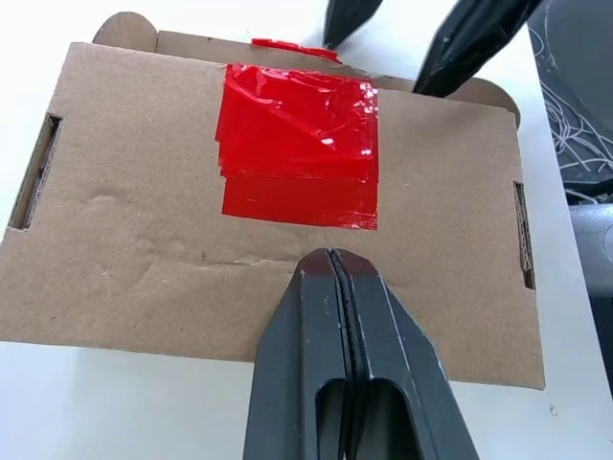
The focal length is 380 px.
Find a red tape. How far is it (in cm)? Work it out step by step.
Position in the image: (297, 134)
Edge pixels: (215, 138), (377, 154)
Size in the image = sqrt((377 - 215)^2 + (154 - 138)^2) = 163 px
True size ≈ 4.8 cm
Distance from the camera = focal length * true size / size in the image = 380 * 4.8 / 163 = 11.2 cm
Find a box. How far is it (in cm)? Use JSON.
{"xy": [124, 258], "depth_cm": 9.6}
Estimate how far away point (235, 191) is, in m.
0.107
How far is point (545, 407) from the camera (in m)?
0.126
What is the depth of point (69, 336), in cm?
8.9
